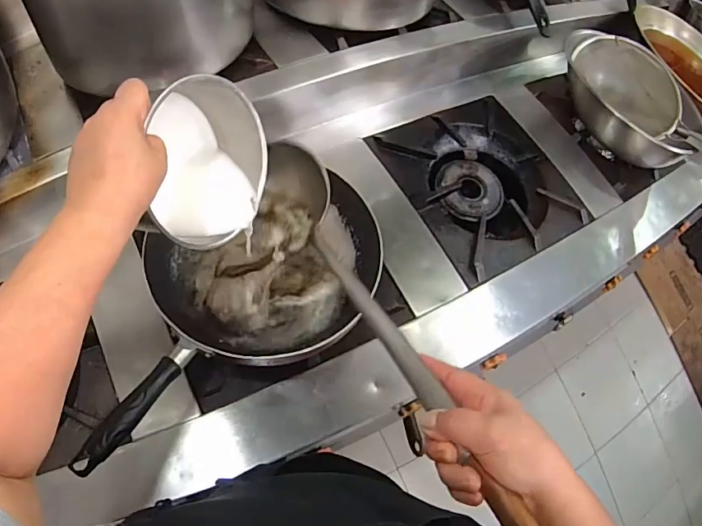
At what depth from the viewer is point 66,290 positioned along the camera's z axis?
0.938 feet

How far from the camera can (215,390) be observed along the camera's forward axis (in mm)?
596

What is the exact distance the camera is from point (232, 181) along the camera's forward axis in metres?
0.501

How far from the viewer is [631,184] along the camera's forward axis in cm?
85.9

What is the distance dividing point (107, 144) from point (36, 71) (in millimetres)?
572

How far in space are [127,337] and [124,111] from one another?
0.376 meters

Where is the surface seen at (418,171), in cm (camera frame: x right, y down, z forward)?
(11.3, -14.6, 80.8)

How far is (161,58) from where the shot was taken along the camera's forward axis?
0.660 m

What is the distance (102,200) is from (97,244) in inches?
1.20

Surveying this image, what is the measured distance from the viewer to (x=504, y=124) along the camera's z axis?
0.890 meters

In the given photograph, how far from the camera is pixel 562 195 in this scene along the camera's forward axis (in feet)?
2.671

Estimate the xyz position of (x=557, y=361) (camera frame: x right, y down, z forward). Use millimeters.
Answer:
(689, 293, 1525)

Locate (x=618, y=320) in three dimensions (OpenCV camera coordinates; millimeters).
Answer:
(984, 177, 1627)

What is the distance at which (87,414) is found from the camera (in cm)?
54.8

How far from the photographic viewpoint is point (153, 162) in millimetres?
344

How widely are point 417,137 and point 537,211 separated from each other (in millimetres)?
237
